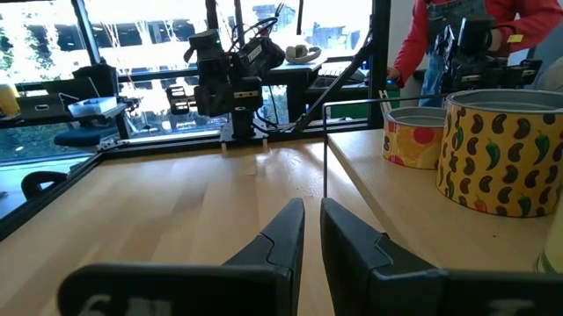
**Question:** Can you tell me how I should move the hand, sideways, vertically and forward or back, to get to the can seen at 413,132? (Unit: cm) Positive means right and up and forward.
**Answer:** 8.7, 0.3, 11.2

